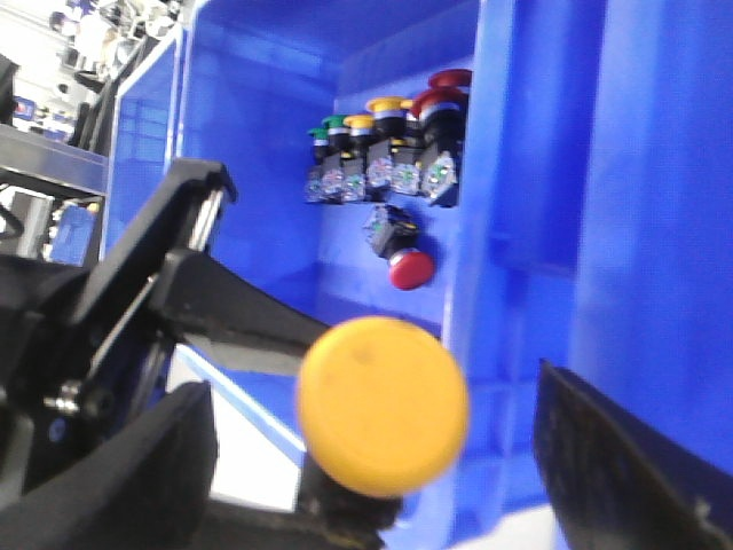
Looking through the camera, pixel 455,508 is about 188 millimetres away.
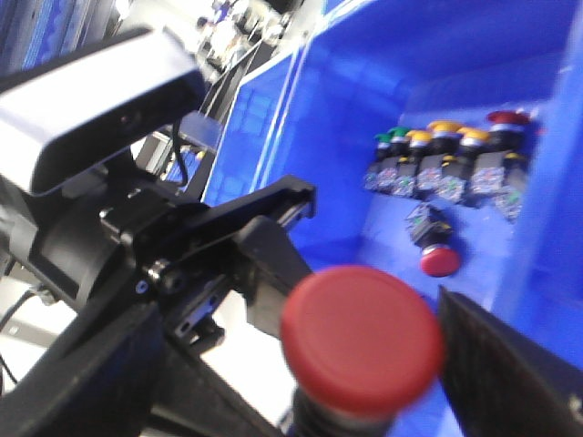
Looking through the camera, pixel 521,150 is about 402 millimetres away.
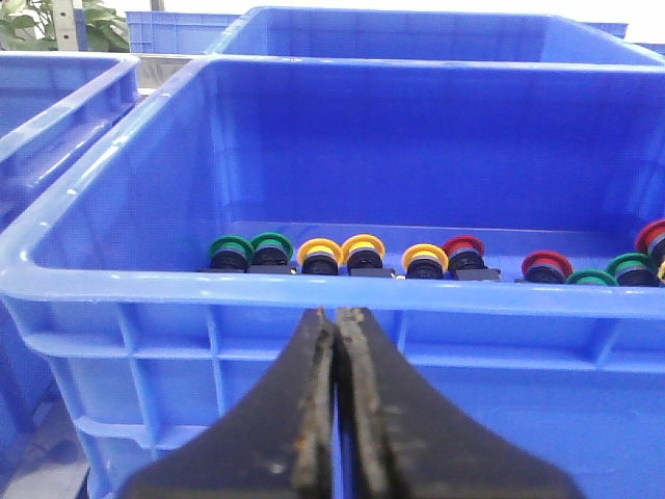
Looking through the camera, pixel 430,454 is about 62 millimetres away.
